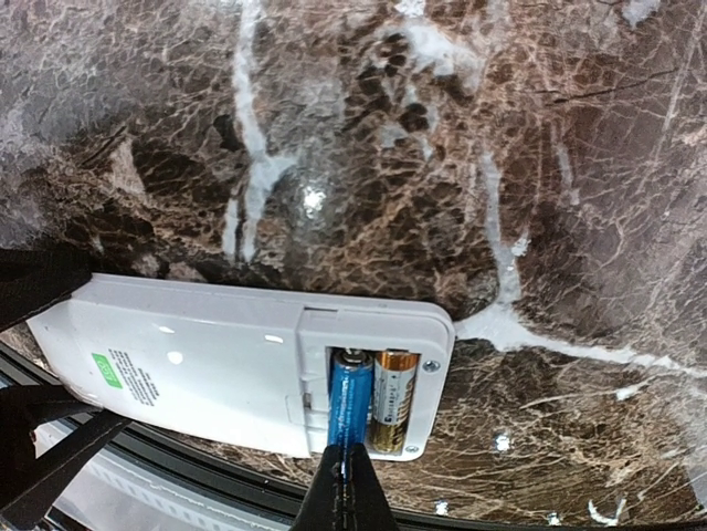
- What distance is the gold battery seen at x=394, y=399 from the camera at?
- 0.089 metres.
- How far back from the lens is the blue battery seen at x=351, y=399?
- 0.089 metres.
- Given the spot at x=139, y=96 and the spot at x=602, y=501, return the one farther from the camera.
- The spot at x=602, y=501.
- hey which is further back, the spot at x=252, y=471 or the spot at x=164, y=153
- The spot at x=252, y=471.
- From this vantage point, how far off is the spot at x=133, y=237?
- 0.096 metres.
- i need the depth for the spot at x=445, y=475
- 0.128 metres.
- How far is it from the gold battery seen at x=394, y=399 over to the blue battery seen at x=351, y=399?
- 0.011 metres.
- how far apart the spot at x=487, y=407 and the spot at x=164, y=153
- 0.114 metres.
